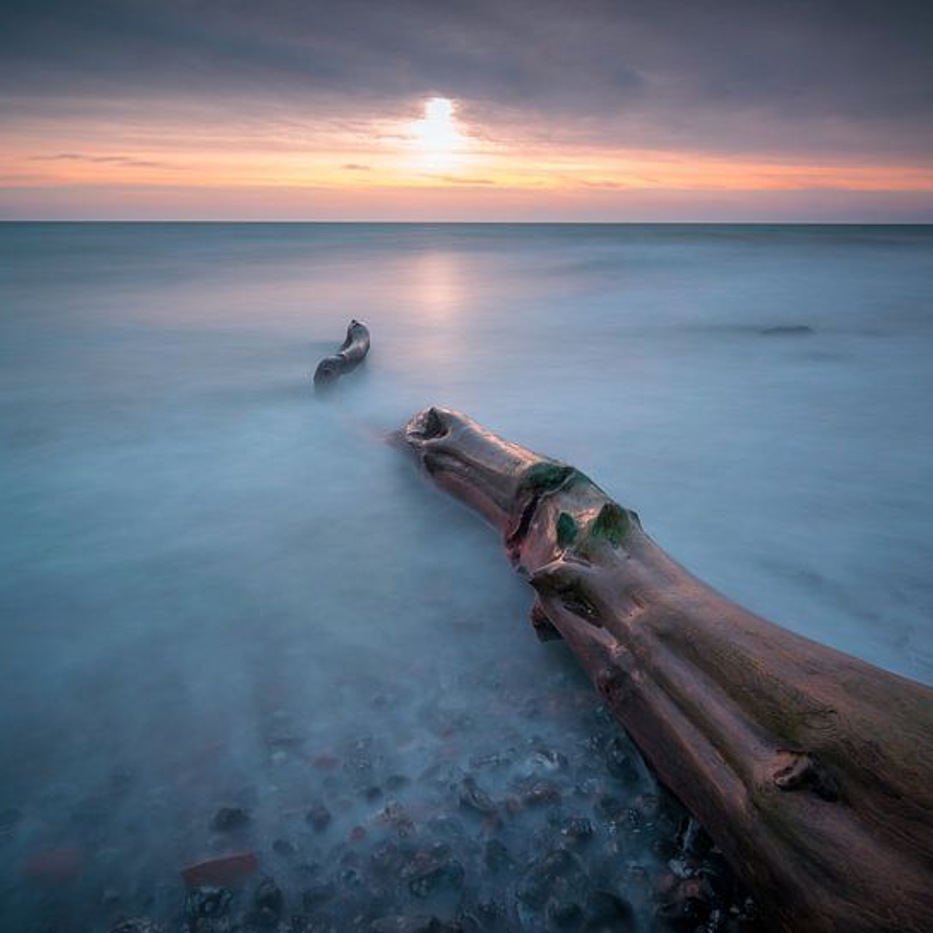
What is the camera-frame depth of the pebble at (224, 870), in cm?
152.6
